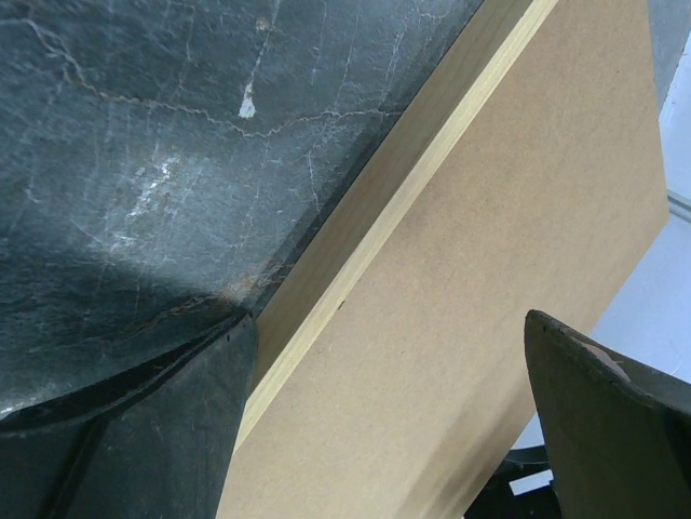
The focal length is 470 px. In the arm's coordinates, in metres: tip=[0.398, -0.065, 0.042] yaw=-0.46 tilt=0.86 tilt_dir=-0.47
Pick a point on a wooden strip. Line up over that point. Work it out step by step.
Wooden strip: at (504, 24)
Where the gripper would land: (345, 288)
Gap right in the picture ≈ 0.083 m
Gap up in the picture ≈ 0.059 m
Picture right, in the arm's axes = (cos(yaw), sin(yaw)) = (cos(-0.46), sin(-0.46)) = (0.896, -0.444)
Picture up, in the arm's axes = (-sin(yaw), cos(yaw)) = (0.444, 0.896)
Move = gap right × picture right + gap up × picture up = 0.083 × (0.896, -0.444) + 0.059 × (0.444, 0.896) = (0.101, 0.016) m
Target = tip + move = (0.398, -0.065) + (0.101, 0.016) = (0.499, -0.049) m
Length of the move = √(0.101² + 0.016²) = 0.102 m
Already lined up (within 0.02 m)? 0.102 ≥ 0.02, so no
